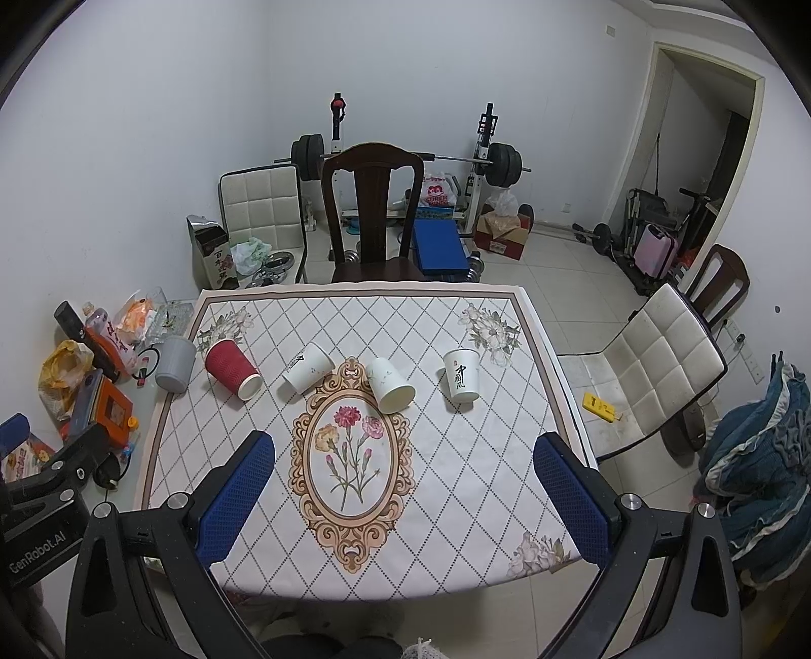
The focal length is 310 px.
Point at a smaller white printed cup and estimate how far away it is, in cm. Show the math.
Position in the image: (393, 392)
Edges: (381, 358), (400, 410)
Apparent size = sqrt((400 - 381)^2 + (410 - 358)^2) = 55 px
Physical size: about 10.4 cm
Distance from the camera = focal length * physical size / apparent size = 310 * 10.4 / 55 = 58.6 cm
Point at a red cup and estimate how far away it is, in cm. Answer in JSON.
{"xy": [226, 362], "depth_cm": 54.3}
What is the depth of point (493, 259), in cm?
225.1
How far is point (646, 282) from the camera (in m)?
2.162
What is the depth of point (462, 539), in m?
0.438
